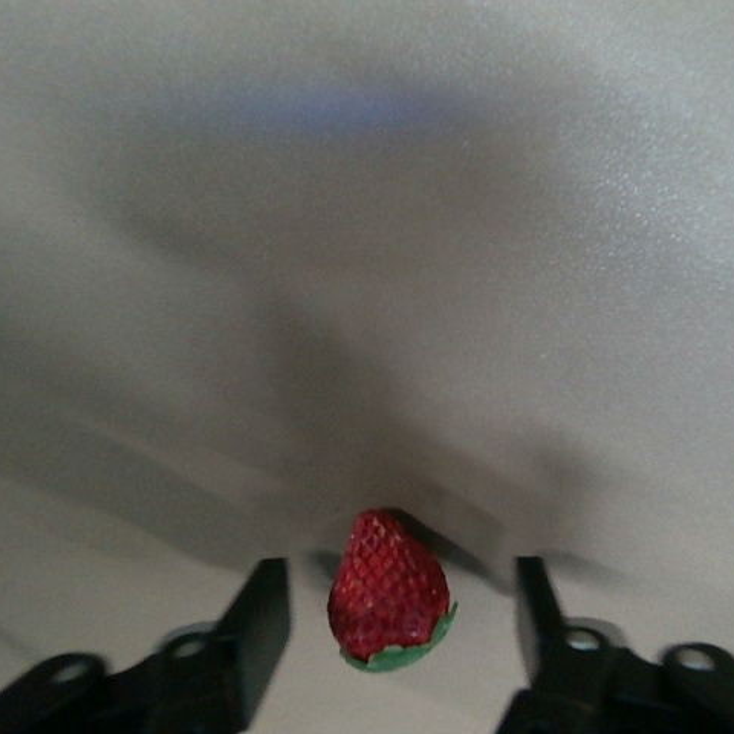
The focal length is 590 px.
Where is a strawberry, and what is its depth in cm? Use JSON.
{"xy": [392, 610], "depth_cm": 13.7}
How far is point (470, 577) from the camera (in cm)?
15.6
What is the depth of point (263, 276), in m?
0.130
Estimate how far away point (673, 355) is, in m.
0.132
